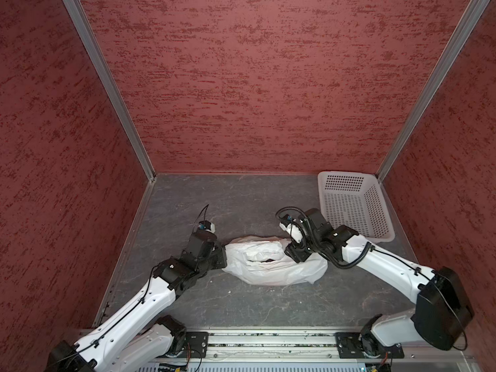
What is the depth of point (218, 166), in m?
1.244
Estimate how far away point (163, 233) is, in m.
1.009
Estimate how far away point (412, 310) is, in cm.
53.7
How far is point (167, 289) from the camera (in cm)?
51.5
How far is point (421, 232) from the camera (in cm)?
98.0
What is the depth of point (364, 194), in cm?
113.2
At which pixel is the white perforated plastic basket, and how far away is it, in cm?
(358, 198), 114.4 cm
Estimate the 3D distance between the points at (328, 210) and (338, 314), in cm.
44.4
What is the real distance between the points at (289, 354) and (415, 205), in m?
0.784
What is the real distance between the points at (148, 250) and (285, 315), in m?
0.587
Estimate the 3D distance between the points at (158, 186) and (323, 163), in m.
0.839
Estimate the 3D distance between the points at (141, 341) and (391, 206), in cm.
116.7
